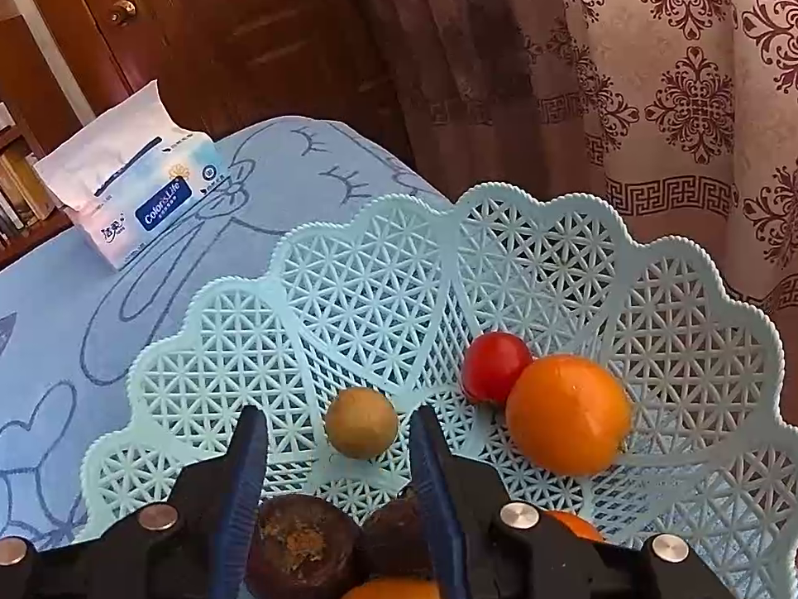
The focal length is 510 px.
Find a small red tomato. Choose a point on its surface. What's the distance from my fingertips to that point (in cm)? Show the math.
Where the fingertips would meet: at (338, 434), depth ≈ 12.9 cm
Small red tomato: at (497, 358), depth ≈ 17.0 cm
Forward = object depth - fingertip depth = 17.0 - 12.9 = 4.1 cm
Right of the fingertips ≈ 5.6 cm
Down from the fingertips ≈ -1.4 cm
Total distance = √(forward² + right² + down²) = √(4.1² + 5.6² + (-1.4)²) = 7.1 cm
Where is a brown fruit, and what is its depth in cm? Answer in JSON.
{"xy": [304, 541], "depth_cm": 14.0}
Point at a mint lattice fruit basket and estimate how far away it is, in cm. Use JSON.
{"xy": [382, 302], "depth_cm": 21.1}
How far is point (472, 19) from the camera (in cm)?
74.7
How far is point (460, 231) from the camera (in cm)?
20.0
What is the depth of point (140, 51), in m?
1.141
